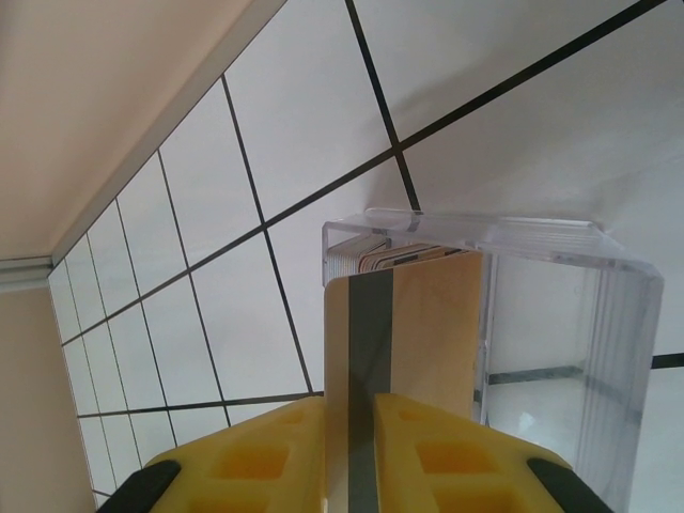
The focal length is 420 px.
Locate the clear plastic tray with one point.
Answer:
[556,321]

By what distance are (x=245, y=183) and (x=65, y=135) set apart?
18.8 centimetres

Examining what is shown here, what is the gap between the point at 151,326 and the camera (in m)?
0.371

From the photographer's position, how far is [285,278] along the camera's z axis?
0.238 m

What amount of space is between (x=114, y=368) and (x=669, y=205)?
0.489m

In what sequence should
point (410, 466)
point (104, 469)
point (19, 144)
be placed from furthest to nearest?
point (104, 469) > point (19, 144) > point (410, 466)

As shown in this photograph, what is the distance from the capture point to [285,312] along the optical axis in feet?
0.792

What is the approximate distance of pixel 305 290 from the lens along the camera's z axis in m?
0.228

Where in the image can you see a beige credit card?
(416,321)

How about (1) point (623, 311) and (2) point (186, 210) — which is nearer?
(1) point (623, 311)

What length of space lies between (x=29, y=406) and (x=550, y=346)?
27.46 inches

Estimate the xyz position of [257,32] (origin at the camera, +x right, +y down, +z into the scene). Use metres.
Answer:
(-0.046, -0.125, 0.229)

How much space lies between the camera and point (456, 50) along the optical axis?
155 mm

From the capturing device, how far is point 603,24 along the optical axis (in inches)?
4.89

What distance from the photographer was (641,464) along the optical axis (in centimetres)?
13.2

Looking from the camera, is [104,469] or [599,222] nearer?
[599,222]

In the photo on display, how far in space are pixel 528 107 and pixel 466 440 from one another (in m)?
0.116

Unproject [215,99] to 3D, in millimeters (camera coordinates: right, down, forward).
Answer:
(-79, -100, 262)

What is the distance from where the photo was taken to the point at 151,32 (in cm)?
25.3
